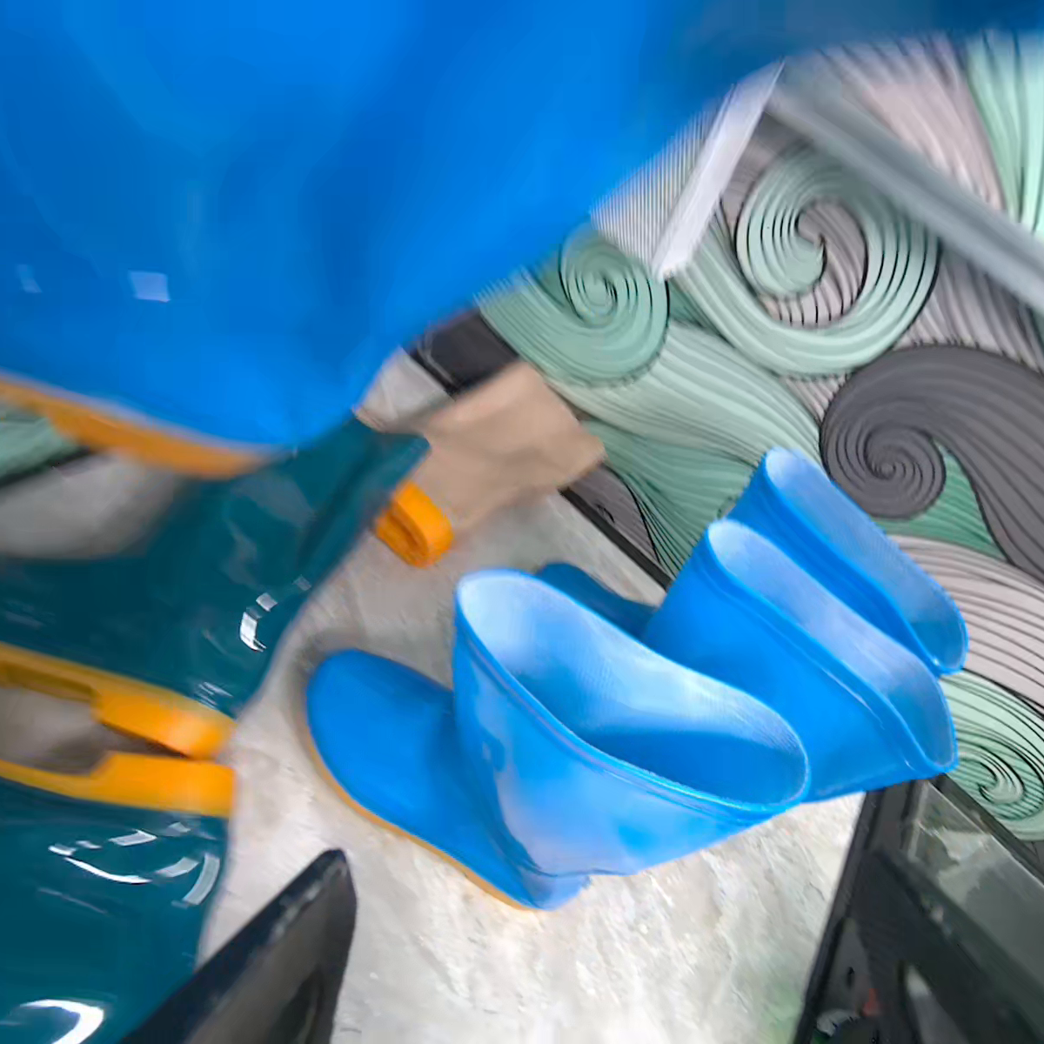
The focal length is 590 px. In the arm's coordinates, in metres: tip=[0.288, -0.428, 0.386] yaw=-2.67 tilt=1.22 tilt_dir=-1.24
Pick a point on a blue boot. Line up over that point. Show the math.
Blue boot: at (586, 763)
Spot straight below the gripper: (390, 1028)
Gap right in the picture ≈ 0.036 m
Gap up in the picture ≈ 0.065 m
Picture right, in the arm's axes = (cos(yaw), sin(yaw)) = (cos(-2.67), sin(-2.67)) = (-0.891, -0.454)
Picture up, in the arm's axes = (-sin(yaw), cos(yaw)) = (0.454, -0.891)
Move = gap right × picture right + gap up × picture up = 0.036 × (-0.891, -0.454) + 0.065 × (0.454, -0.891) = (-0.003, -0.074) m
Goal = tip + move = (0.288, -0.428) + (-0.003, -0.074) = (0.285, -0.502) m
Distance to move = √((-0.003)² + (-0.074)²) = 0.074 m
Lined up before the move (within 0.02 m)? 0.074 ≥ 0.02, so no
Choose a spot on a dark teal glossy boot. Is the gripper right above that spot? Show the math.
Dark teal glossy boot: at (145, 632)
Spot straight below the gripper: (390, 1028)
Gap right in the picture ≈ -0.199 m
Gap up in the picture ≈ 0.180 m
Picture right, in the arm's axes = (cos(yaw), sin(yaw)) = (cos(-2.67), sin(-2.67)) = (-0.891, -0.454)
Picture up, in the arm's axes = (-sin(yaw), cos(yaw)) = (0.454, -0.891)
Move = gap right × picture right + gap up × picture up = -0.199 × (-0.891, -0.454) + 0.180 × (0.454, -0.891) = (0.259, -0.070) m
Goal = tip + move = (0.288, -0.428) + (0.259, -0.070) = (0.547, -0.498) m
Distance to move = √(0.259² + (-0.070)²) = 0.268 m
Lined up (within 0.02 m)? 0.268 ≥ 0.02, so no
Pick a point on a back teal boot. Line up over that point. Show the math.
Back teal boot: at (23, 889)
Spot straight below the gripper: (390, 1028)
Gap right in the picture ≈ -0.193 m
Gap up in the picture ≈ 0.044 m
Picture right, in the arm's axes = (cos(yaw), sin(yaw)) = (cos(-2.67), sin(-2.67)) = (-0.891, -0.454)
Picture up, in the arm's axes = (-sin(yaw), cos(yaw)) = (0.454, -0.891)
Move = gap right × picture right + gap up × picture up = -0.193 × (-0.891, -0.454) + 0.044 × (0.454, -0.891) = (0.192, 0.048) m
Goal = tip + move = (0.288, -0.428) + (0.192, 0.048) = (0.480, -0.380) m
Distance to move = √(0.192² + 0.048²) = 0.198 m
Lined up before the move (within 0.02 m)? 0.198 ≥ 0.02, so no
